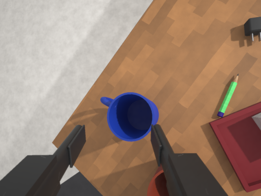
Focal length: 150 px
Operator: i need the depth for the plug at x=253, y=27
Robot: 27.1 centimeters.
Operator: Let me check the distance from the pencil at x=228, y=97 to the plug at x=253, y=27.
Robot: 13.2 centimeters.
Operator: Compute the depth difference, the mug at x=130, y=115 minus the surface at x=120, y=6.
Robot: -76.7 centimeters.
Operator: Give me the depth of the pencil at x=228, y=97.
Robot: 28.2 centimeters.
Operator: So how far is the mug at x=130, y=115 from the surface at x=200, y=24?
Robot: 24.4 centimeters.
